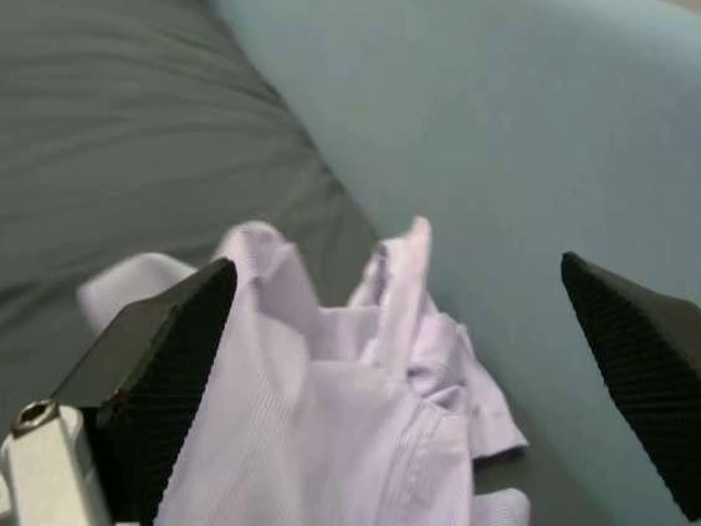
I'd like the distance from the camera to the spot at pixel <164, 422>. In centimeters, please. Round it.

9cm

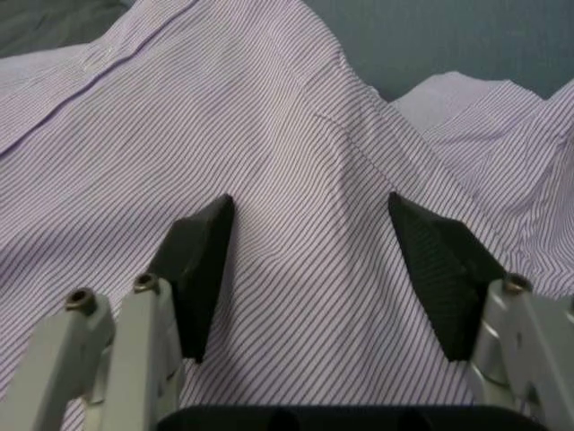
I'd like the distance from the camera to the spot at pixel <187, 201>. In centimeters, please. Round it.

15cm

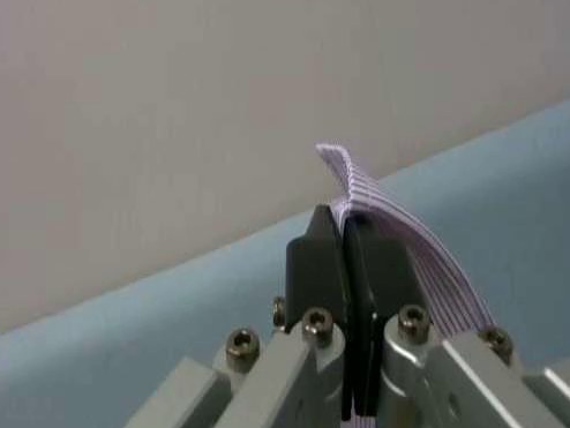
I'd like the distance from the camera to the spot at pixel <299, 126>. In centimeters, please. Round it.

65cm

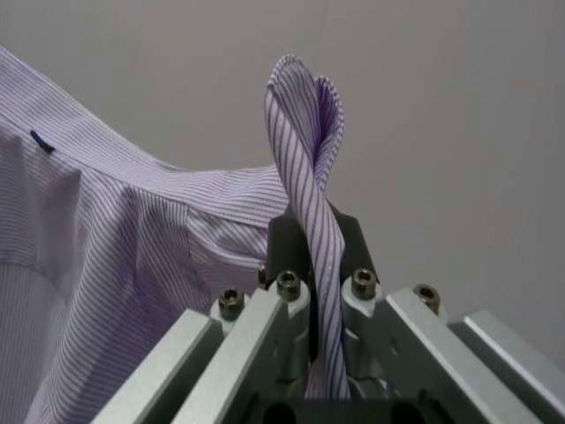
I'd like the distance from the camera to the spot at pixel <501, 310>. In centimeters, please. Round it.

47cm

